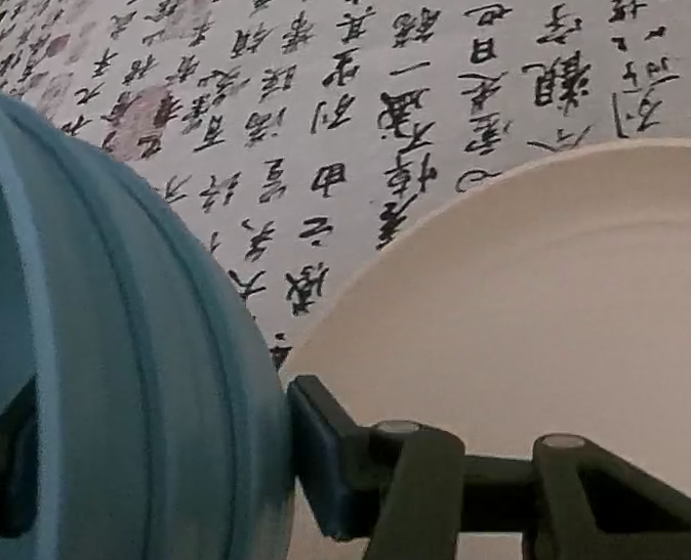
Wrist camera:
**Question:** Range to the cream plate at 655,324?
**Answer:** 0.225 m

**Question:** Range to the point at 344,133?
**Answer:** 0.336 m

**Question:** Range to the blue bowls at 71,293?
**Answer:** 0.085 m

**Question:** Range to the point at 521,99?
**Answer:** 0.301 m

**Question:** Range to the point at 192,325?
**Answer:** 0.105 m

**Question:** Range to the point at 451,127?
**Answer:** 0.311 m

